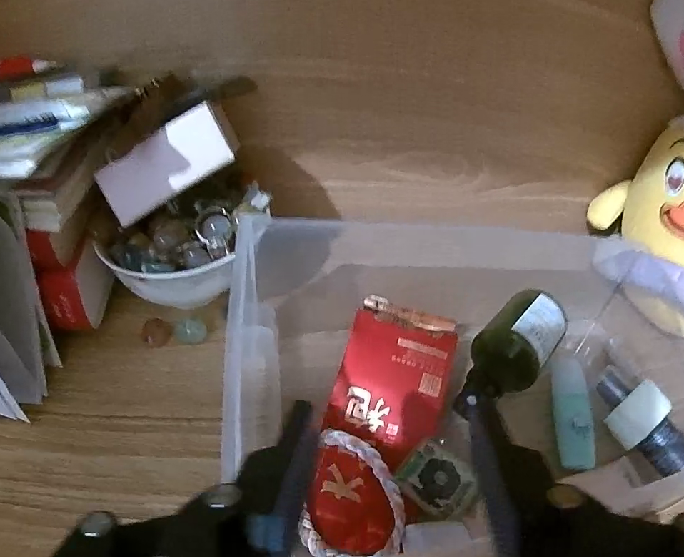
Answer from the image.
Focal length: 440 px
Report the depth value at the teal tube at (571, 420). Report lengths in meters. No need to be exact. 0.21
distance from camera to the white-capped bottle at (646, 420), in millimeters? 189
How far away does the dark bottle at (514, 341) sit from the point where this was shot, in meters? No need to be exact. 0.21
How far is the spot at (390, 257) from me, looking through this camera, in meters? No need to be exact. 0.23
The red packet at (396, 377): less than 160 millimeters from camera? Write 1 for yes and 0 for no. 0
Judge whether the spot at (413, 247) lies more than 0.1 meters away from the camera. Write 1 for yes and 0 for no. 1
